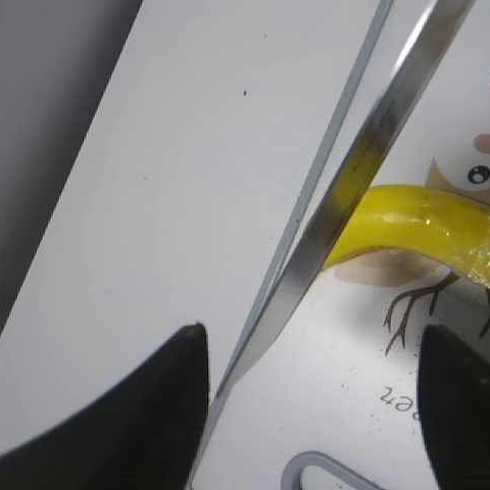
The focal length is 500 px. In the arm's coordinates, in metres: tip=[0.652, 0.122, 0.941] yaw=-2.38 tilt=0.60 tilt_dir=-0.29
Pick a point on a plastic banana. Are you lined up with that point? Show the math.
Plastic banana: pixel (455, 230)
Going straight down, the gripper lands at: (402, 334)
Gap right in the picture ≈ 0.030 m
Gap up in the picture ≈ 0.050 m
Picture right, in the arm's axes = (cos(yaw), sin(yaw)) = (cos(-2.38), sin(-2.38)) = (-0.724, -0.690)
Picture up, in the arm's axes = (-sin(yaw), cos(yaw)) = (0.690, -0.724)
Move = gap right × picture right + gap up × picture up = 0.030 × (-0.724, -0.690) + 0.050 × (0.690, -0.724) = (0.013, -0.057) m
Goal = tip + move = (0.652, 0.122) + (0.013, -0.057) = (0.665, 0.065) m
Distance to move = √(0.013² + (-0.057)²) = 0.058 m
Lined up (within 0.02 m)? 0.058 ≥ 0.02, so no
